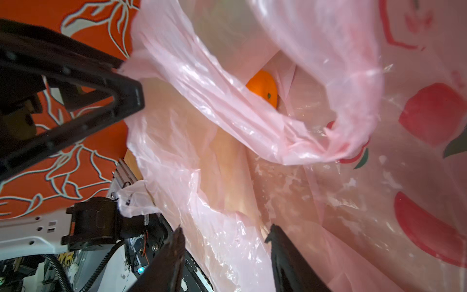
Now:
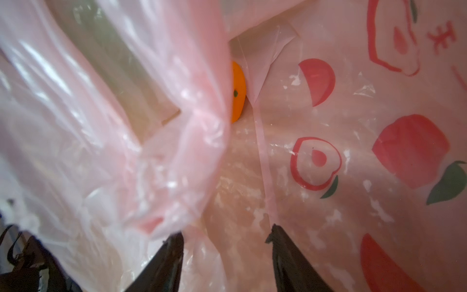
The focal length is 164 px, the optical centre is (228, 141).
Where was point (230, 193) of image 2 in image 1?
[267, 165]
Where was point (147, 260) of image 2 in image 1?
[209, 207]
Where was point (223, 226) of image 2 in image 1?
[262, 188]
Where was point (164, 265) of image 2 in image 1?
on the gripper
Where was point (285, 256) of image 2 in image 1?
on the gripper
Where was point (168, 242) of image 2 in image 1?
on the gripper
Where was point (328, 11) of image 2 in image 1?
out of view
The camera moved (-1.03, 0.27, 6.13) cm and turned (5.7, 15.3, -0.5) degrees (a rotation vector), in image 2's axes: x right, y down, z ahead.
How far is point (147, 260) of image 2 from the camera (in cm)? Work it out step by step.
Same point in image 1: (209, 207)
Lens distortion: small, but non-square pixels can throw off triangulation
Depth by eye ≈ 19.2 cm
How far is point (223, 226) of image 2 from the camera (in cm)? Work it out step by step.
Same point in image 1: (262, 188)
Lens distortion: small, but non-square pixels can throw off triangulation
Depth by eye ≈ 18.0 cm
